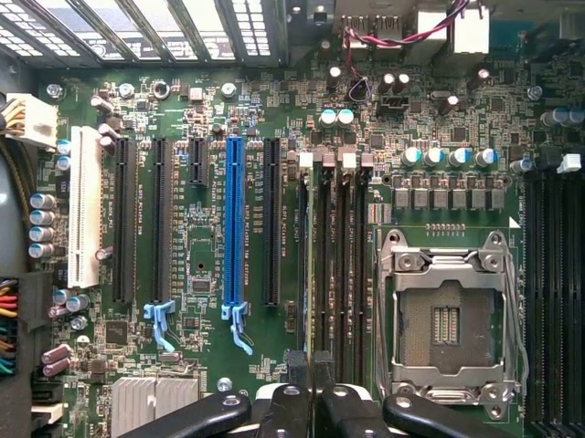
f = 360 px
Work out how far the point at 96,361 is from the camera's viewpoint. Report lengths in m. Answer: 0.202 m
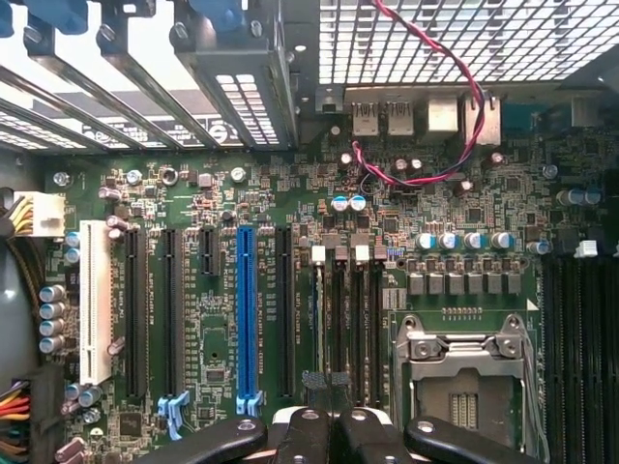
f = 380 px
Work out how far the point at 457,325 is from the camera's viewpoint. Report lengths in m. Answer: 0.209 m
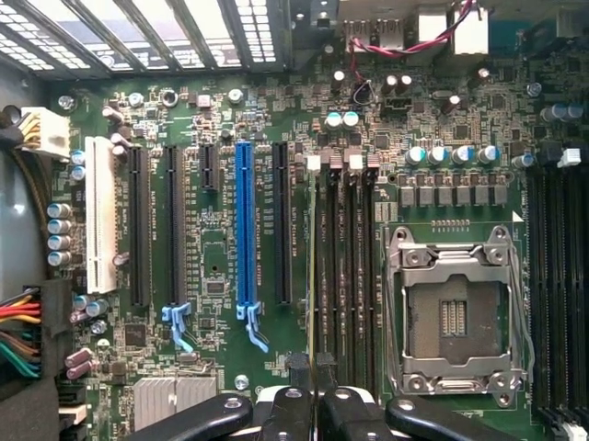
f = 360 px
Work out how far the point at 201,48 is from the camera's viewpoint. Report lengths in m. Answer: 0.183 m
